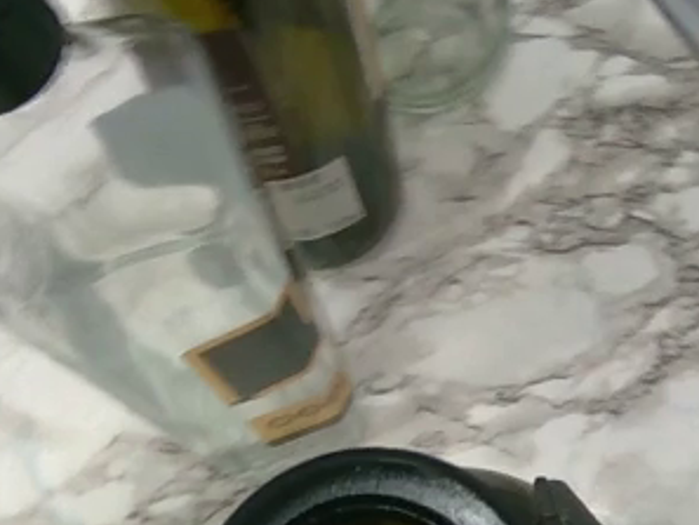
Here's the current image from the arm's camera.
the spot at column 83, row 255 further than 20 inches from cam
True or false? False
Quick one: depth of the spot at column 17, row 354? 16.5 inches
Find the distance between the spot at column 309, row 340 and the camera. 11.0 inches
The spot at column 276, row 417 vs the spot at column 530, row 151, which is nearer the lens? The spot at column 276, row 417
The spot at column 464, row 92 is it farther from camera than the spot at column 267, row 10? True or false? True
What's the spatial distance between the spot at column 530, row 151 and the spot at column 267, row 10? 7.2 inches
